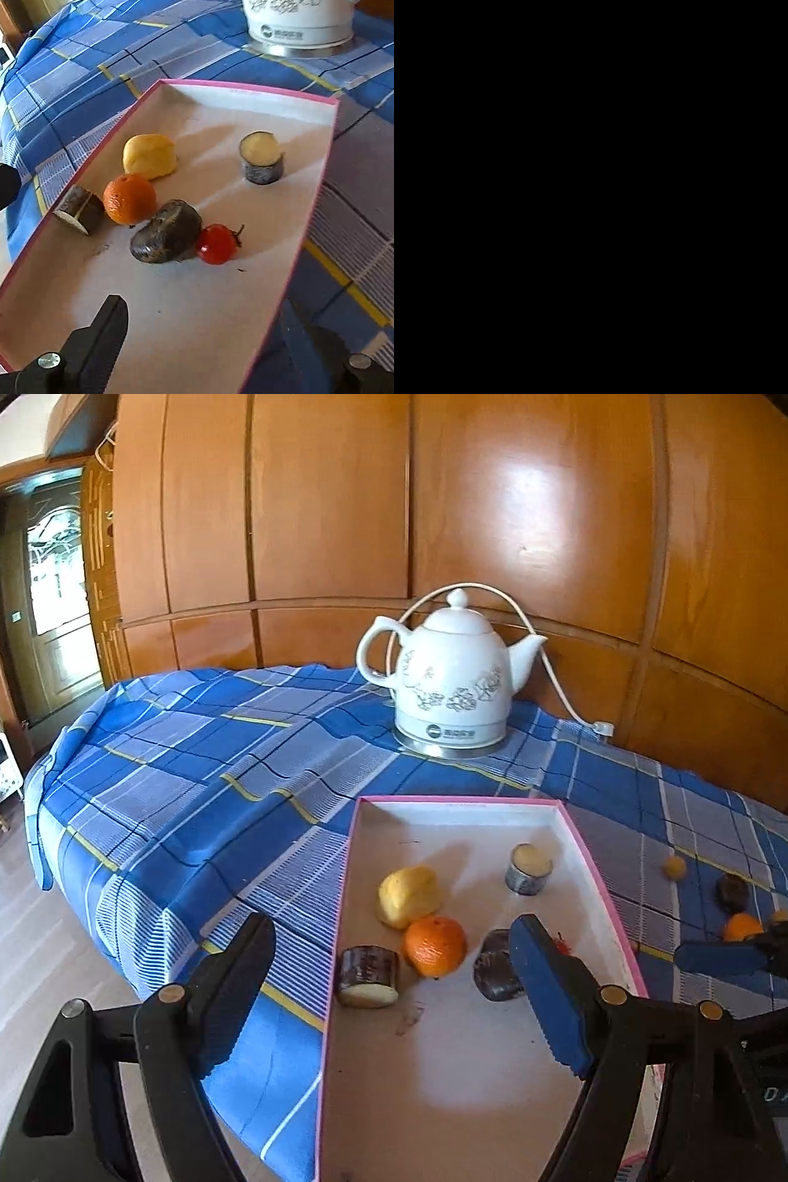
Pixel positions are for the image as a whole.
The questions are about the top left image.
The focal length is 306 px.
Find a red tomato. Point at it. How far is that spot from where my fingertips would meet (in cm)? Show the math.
Where the fingertips would meet: pixel (206, 302), depth ≈ 12.9 cm
Red tomato: pixel (218, 244), depth ≈ 18.5 cm
Ahead = object depth − fingertip depth = 18.5 − 12.9 = 5.6 cm
Right of the fingertips ≈ 0.8 cm
Down from the fingertips ≈ -2.1 cm
Distance = √(ahead² + right² + down²) = √(5.6² + 0.8² + (-2.1)²) = 6.0 cm
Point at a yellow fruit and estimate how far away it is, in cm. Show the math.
Pixel: (151, 156)
Edges: (122, 157), (177, 157)
Size in the image = 177 − 122 = 55 px
Real size ≈ 4.6 cm
Distance from the camera = focal length × real size ÷ size in the image = 306 × 4.6 ÷ 55 = 25.6 cm
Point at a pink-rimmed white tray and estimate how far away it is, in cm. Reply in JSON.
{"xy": [260, 90], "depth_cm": 25.6}
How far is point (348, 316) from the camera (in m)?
0.167
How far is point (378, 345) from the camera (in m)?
0.152
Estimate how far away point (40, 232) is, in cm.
22.0
